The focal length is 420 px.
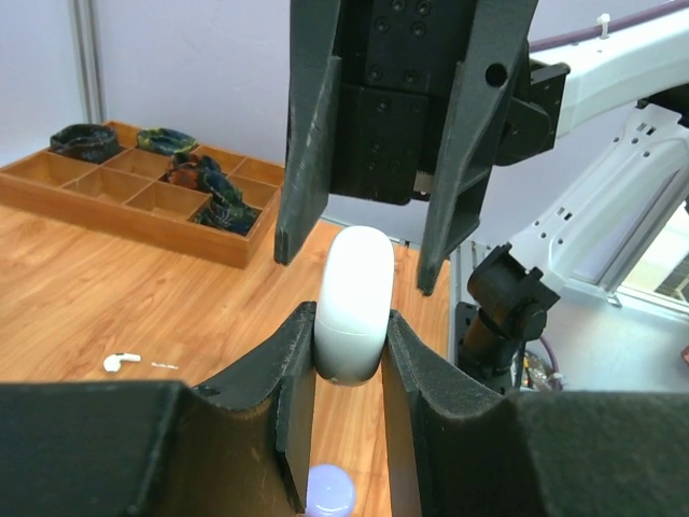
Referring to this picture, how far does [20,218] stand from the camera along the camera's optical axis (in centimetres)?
55.6

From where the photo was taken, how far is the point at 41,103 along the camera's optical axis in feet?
2.300

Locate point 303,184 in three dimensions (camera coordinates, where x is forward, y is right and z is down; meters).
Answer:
(0.138, -0.016, -0.025)

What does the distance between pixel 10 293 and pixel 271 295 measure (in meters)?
0.285

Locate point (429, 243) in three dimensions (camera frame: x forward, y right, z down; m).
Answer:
(0.129, 0.024, -0.006)

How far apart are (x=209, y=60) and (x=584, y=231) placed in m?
0.653

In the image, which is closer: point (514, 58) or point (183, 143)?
point (514, 58)

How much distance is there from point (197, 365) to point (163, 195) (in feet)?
0.987

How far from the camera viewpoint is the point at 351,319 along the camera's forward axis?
11.1cm

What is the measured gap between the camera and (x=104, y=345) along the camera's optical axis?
42.7cm

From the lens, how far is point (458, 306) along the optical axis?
0.610 meters

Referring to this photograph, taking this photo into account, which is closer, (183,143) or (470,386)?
(470,386)

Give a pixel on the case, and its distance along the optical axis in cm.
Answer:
[357,296], 11.4 cm

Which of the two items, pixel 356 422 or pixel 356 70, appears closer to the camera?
pixel 356 70

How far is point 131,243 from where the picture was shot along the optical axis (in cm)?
56.6

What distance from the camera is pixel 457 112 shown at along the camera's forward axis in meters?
0.141

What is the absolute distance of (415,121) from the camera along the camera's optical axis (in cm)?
18.3

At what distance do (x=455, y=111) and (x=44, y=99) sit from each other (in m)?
0.824
